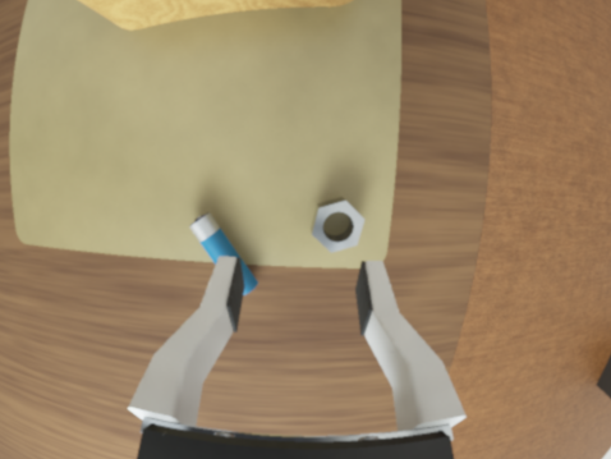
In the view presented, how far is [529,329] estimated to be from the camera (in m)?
1.298

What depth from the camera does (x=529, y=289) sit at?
4.048ft

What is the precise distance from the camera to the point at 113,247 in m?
0.179

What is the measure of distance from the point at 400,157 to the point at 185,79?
132mm

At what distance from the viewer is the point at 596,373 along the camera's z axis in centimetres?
150.0

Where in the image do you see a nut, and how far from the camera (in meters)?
[343, 238], 0.173 meters

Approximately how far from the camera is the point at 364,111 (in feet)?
0.541

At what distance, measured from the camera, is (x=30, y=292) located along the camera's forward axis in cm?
18.7

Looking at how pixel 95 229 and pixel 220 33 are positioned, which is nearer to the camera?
pixel 220 33

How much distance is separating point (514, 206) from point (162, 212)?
136.0 cm

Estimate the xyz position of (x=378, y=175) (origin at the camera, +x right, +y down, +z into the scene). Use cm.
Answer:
(4.2, -3.1, 17.4)

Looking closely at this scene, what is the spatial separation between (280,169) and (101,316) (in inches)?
6.68

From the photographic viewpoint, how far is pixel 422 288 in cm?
19.5

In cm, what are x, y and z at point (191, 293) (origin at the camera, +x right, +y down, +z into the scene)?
(-7.3, 4.1, 18.9)

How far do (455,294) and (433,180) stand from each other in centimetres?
8.2

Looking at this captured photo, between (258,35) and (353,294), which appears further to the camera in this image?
(353,294)

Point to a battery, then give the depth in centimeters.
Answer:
[220,246], 16.8 centimeters

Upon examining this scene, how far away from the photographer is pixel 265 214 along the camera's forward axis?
178mm
